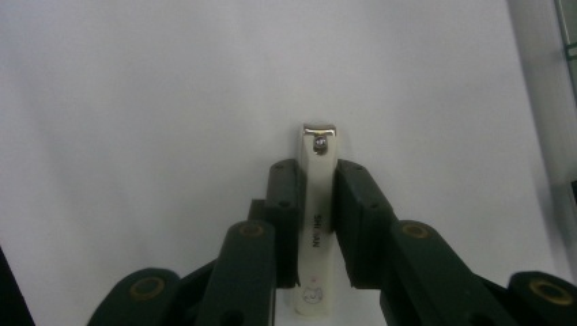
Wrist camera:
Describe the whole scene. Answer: A dark two-fingered gripper has its jaws on either side of a pair of nail clippers with a pale body and a shiny metal tip. Behind them is a plain, pale surface, with a greyish strip along the right side of the view.
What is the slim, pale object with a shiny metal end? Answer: It is a pair of nail clippers.
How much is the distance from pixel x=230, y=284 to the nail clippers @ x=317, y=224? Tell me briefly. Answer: That's roughly 4.2 centimeters.
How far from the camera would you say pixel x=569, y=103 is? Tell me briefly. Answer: It's 10.4 centimeters away.
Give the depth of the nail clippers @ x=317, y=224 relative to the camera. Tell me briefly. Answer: 8.9 centimeters.
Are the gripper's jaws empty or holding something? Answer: Holding something
